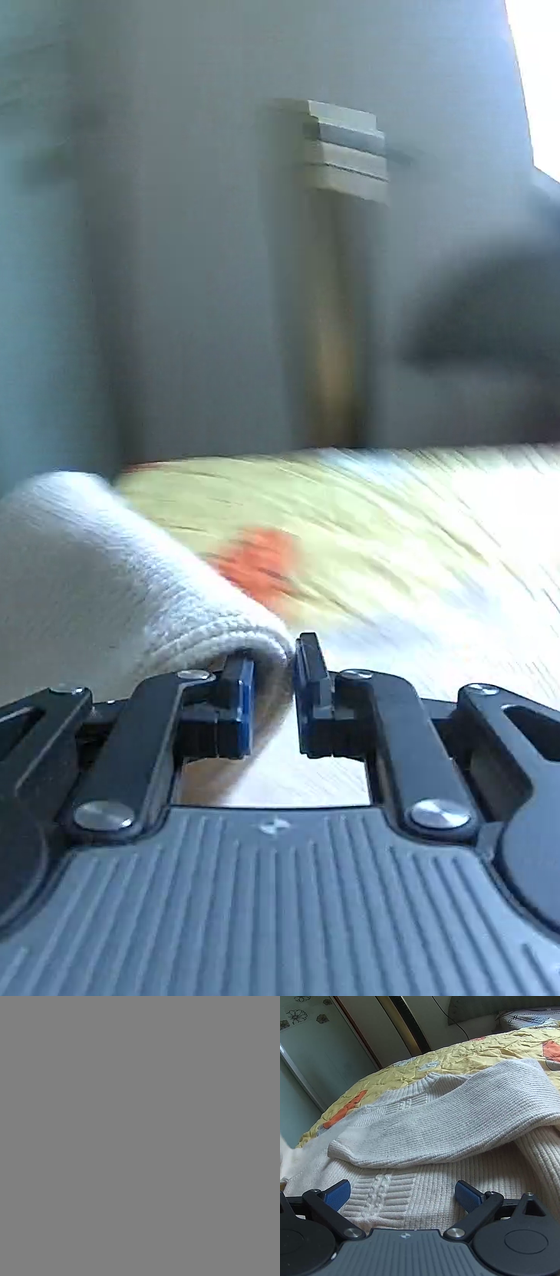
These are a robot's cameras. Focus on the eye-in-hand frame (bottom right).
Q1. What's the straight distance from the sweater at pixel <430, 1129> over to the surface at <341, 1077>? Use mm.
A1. approximately 1126 mm

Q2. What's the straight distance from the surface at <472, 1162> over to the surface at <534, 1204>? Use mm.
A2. approximately 94 mm

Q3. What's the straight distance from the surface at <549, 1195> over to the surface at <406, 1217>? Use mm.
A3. approximately 125 mm

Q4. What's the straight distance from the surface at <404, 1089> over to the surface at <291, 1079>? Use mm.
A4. approximately 825 mm

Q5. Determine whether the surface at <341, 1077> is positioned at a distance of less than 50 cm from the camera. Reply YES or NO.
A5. NO

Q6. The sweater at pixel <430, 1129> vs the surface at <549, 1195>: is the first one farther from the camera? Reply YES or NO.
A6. YES

